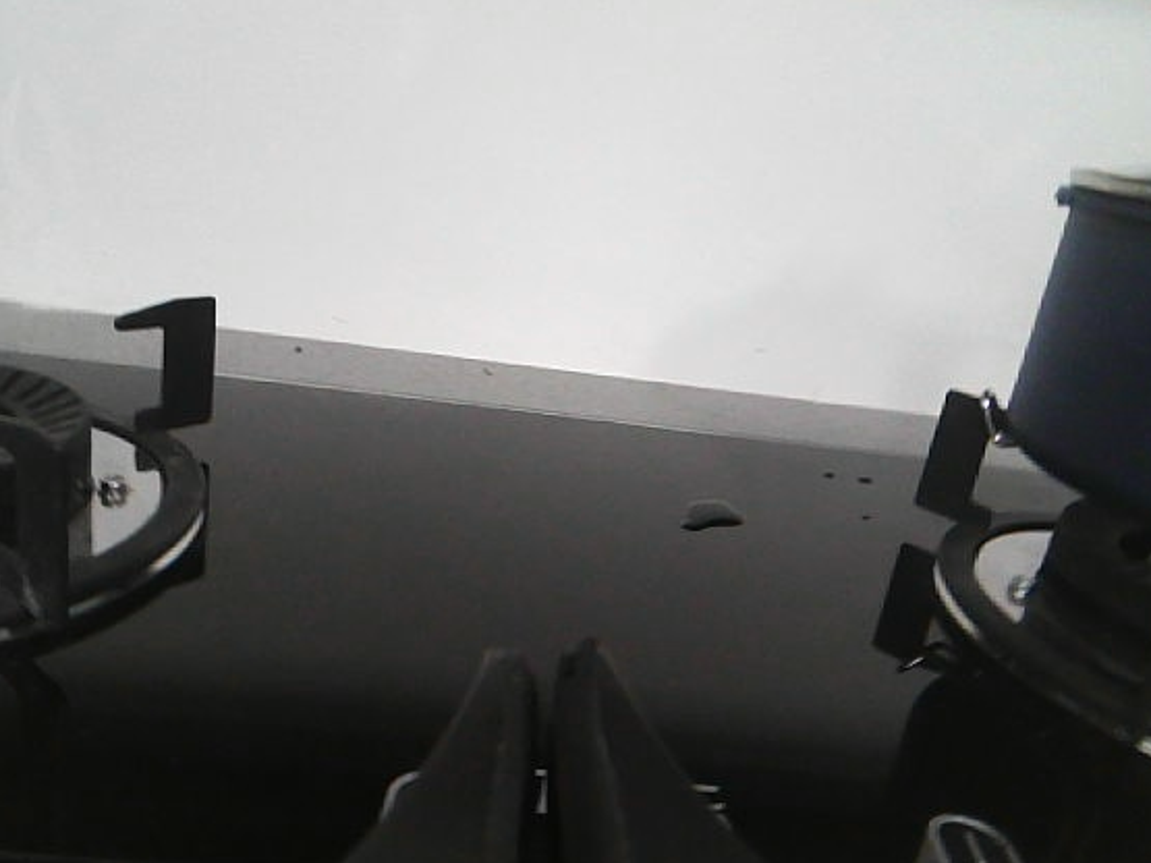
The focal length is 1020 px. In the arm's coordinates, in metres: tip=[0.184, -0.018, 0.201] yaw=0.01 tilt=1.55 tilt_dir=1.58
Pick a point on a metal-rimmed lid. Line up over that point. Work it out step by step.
Metal-rimmed lid: at (1125, 183)
Spot straight below the gripper: below the picture
Offset right in the picture ≈ 0.161 m
Offset up in the picture ≈ 0.202 m
Picture right, in the arm's axes = (cos(yaw), sin(yaw)) = (cos(0.01), sin(0.01)) = (1.000, 0.010)
Picture up, in the arm's axes = (-sin(yaw), cos(yaw)) = (-0.010, 1.000)
Move = offset right × picture right + offset up × picture up = 0.161 × (1.000, 0.010) + 0.202 × (-0.010, 1.000) = (0.159, 0.204) m
Goal = tip + move = (0.184, -0.018) + (0.159, 0.204) = (0.343, 0.186) m
Distance to move = √(0.159² + 0.204²) = 0.259 m
Lined up to begin with (within 0.02 m)? 0.259 ≥ 0.02, so no
